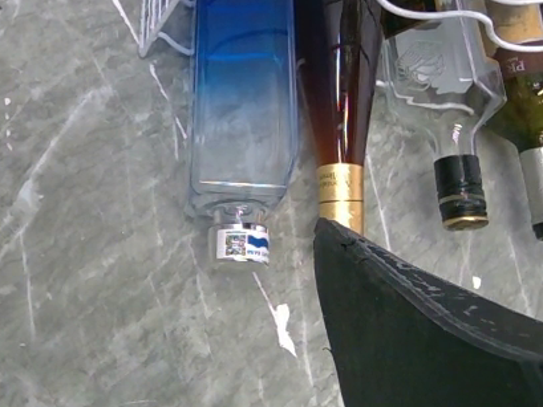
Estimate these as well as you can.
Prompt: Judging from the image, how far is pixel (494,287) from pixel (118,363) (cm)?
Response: It's about 31cm.

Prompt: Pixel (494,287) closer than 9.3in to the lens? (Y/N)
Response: N

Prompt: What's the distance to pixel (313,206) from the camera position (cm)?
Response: It's 42cm away.

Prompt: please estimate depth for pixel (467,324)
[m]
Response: The depth is 0.09m.

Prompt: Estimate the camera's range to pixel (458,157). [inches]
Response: Somewhere near 17in.

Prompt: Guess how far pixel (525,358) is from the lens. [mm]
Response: Depth: 69mm.

